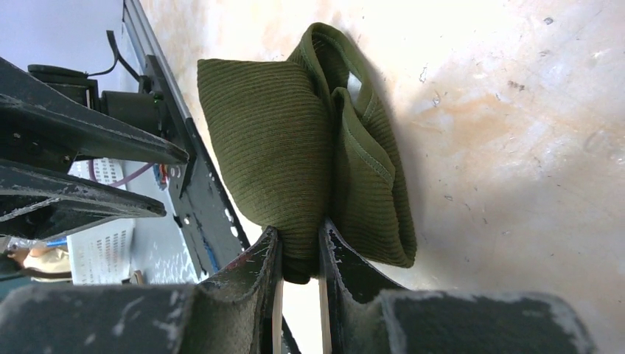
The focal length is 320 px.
The spot at pixel (150,83) is further than the spot at pixel (427,254) by how much? Report lengths in cm. Answer: ~28.2 centimeters
The spot at pixel (18,72) is further than the spot at pixel (397,323) by how much? Report lengths in cm. Answer: ~8.5 centimeters
The spot at pixel (452,53) is further than the spot at pixel (561,22) by how much? Report lengths in cm. Answer: ~2.5 centimeters
Tell me the distance from the viewpoint to the spot at pixel (527,183). Report lengths in cm. Answer: ~9.7 centimeters
Work out how far the spot at pixel (150,83) is from the spot at pixel (527,183). Report lengths in cm. Answer: ~43.4 centimeters
distance from the spot at pixel (452,53) to the spot at pixel (561,22)? Report lengths in cm. Answer: ~3.1 centimeters
Find the distance between the spot at pixel (18,72) and the spot at pixel (397,323). Report lengths in cm. Answer: ~15.4 centimeters
